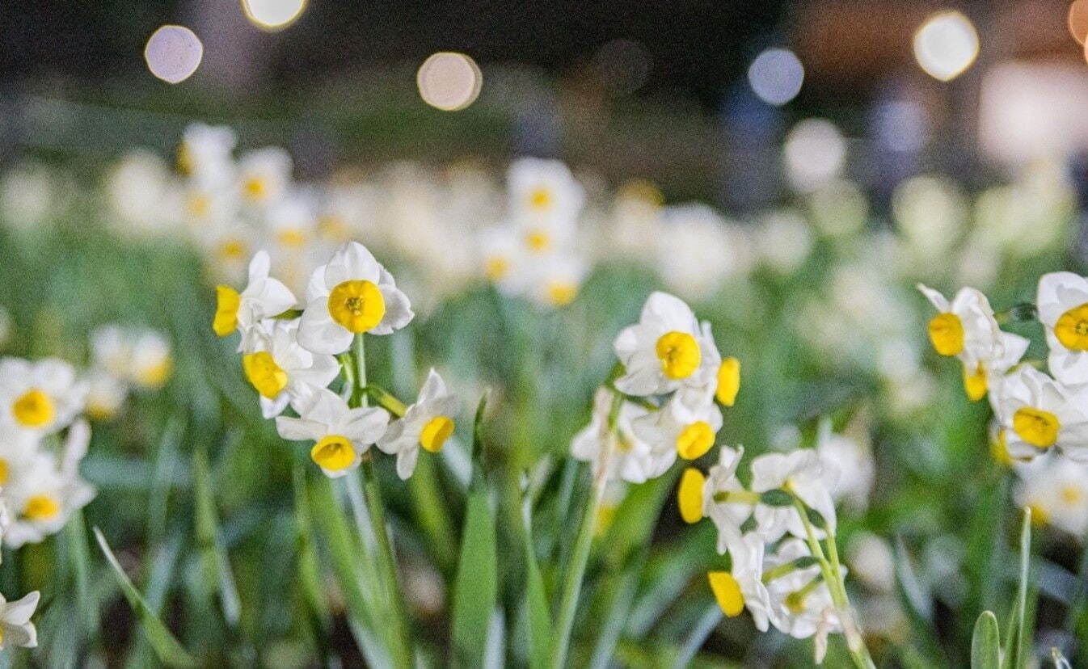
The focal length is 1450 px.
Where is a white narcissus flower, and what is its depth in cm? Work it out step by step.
Pixel: (351, 301)
Edges: (298, 341), (389, 273)
Apparent span = sqrt((389 - 298)^2 + (341 - 273)^2) = 114 px
Physical span ≈ 3.4 cm
Distance from the camera = focal length * physical span / apparent span = 1450 * 3.4 / 114 = 43.2 cm
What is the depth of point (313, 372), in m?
0.448
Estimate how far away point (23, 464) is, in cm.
51.5
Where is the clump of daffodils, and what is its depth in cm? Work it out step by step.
Pixel: (332, 361)
Edges: (251, 261), (415, 465)
Apparent span = sqrt((415 - 251)^2 + (465 - 261)^2) = 262 px
Physical span ≈ 8.1 cm
Distance from the camera = focal length * physical span / apparent span = 1450 * 8.1 / 262 = 44.8 cm
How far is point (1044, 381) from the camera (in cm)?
45.7
